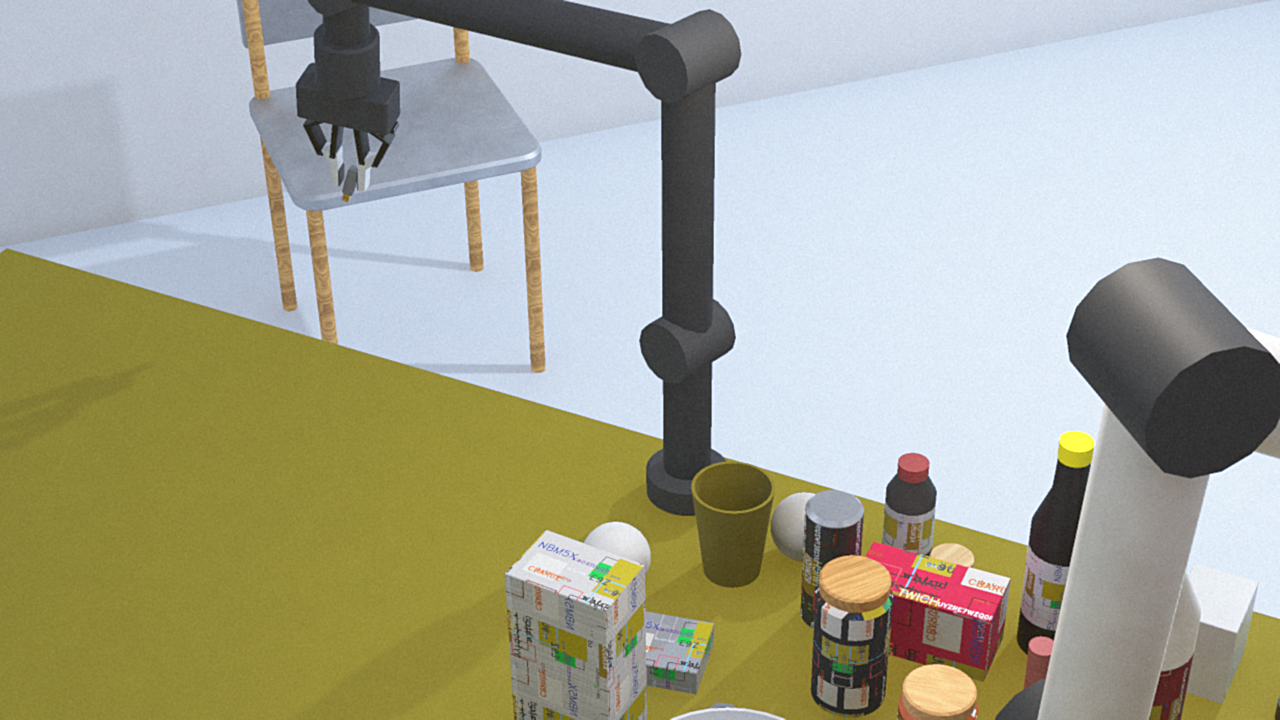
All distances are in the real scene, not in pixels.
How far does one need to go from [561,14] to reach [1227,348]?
0.82m

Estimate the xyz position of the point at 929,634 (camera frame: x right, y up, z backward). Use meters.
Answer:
(0.261, -0.247, -1.827)

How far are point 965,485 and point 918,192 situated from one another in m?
1.00

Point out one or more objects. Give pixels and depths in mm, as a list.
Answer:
- cup (732, 520): 1880 mm

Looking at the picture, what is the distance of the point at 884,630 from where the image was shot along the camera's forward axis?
174.5 cm

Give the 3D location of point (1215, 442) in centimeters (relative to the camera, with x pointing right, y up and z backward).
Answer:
(35.9, -5.1, -126.4)

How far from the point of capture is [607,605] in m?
1.64

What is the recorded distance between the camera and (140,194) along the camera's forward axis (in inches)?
165.10

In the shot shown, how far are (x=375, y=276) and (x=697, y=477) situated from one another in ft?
7.25

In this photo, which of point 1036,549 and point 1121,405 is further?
point 1036,549

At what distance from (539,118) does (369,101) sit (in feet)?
7.56

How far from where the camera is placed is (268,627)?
190.3cm

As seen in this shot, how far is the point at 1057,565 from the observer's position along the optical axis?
1.79m

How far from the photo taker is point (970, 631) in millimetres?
1805

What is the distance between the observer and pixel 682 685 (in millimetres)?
1820

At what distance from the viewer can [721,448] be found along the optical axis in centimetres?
355.6

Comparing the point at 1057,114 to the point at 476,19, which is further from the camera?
the point at 1057,114

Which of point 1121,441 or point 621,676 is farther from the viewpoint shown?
point 621,676
